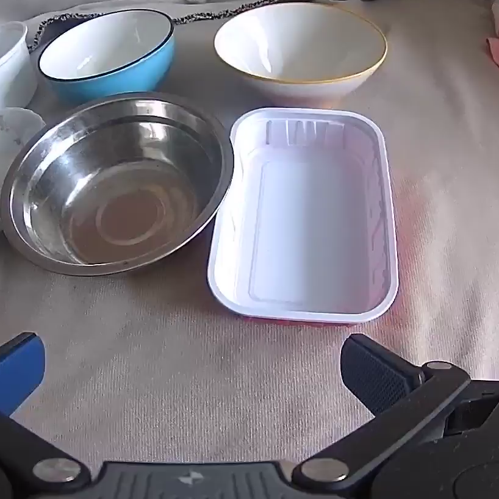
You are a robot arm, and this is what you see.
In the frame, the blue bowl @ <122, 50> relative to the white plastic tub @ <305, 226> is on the left.
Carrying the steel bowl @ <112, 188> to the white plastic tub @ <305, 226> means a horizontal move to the right in the frame.
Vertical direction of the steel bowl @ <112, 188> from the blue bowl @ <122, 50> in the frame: down
